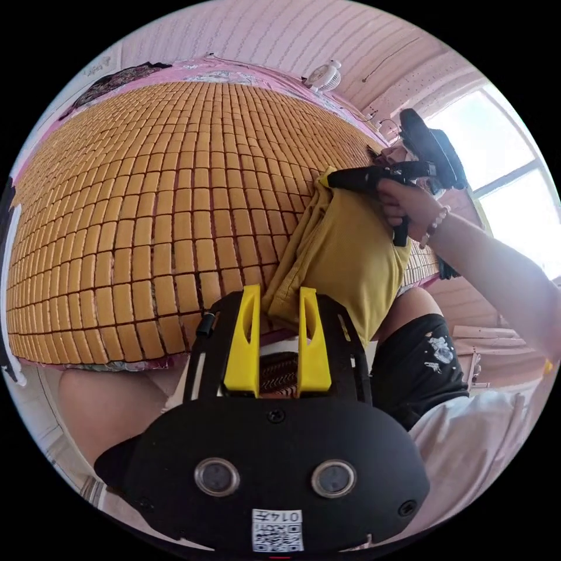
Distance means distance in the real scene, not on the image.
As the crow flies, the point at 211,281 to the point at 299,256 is 10.1 centimetres.
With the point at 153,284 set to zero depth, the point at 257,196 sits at 7.1 centimetres.
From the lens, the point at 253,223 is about 19.2 centimetres away.
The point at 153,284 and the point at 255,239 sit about 12.3 centimetres from each other.
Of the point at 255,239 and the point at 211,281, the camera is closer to the point at 211,281.
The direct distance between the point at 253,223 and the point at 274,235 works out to 3.0 centimetres.
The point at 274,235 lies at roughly 20.2 centimetres from the camera.
